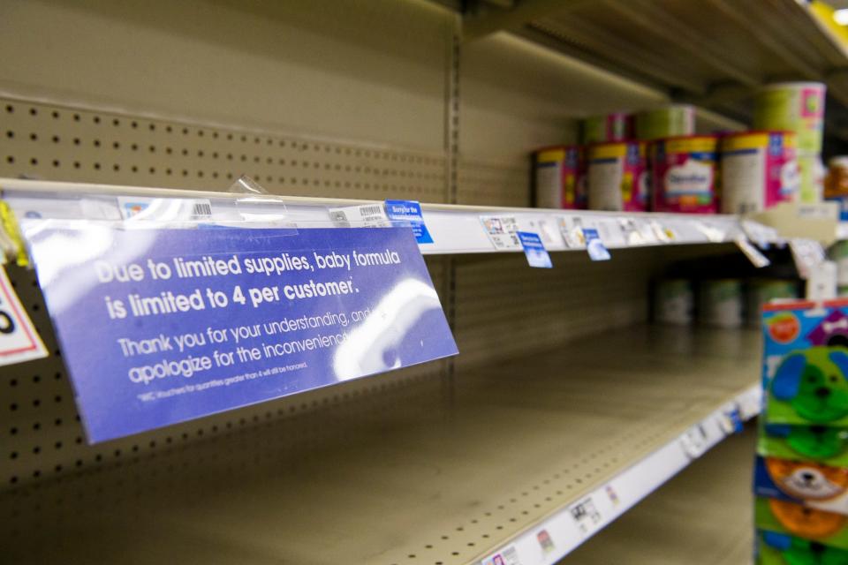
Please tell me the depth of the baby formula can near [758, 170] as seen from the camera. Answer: Roughly 179 centimetres.
